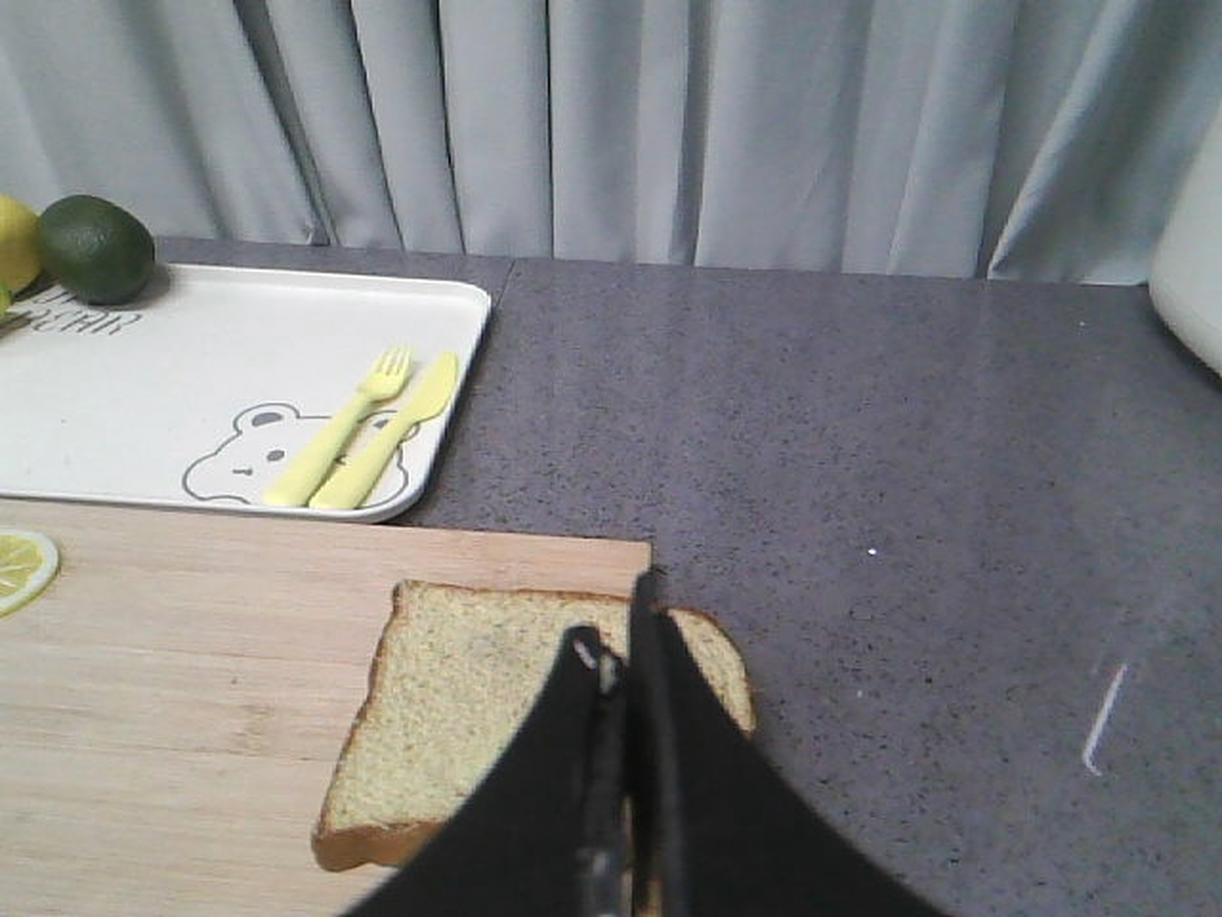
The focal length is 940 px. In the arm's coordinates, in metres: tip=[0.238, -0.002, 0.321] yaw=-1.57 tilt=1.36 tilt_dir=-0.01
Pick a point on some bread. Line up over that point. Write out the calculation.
Bread: pixel (461, 717)
Spot straight below the gripper: below the picture
Gap right in the picture ~ -0.058 m
Gap up in the picture ~ 0.152 m
Picture right, in the arm's axes = (cos(yaw), sin(yaw)) = (cos(-1.57), sin(-1.57)) = (0.001, -1.000)
Picture up, in the arm's axes = (-sin(yaw), cos(yaw)) = (1.000, 0.001)
Move = gap right * picture right + gap up * picture up = -0.058 * (0.001, -1.000) + 0.152 * (1.000, 0.001) = (0.152, 0.058) m
Target = tip + move = (0.238, -0.002) + (0.152, 0.058) = (0.390, 0.056) m
Distance to move = sqrt(0.152**2 + 0.058**2) = 0.163 m
Lined up before the move (within 0.02 m)? 0.163 >= 0.02, so no
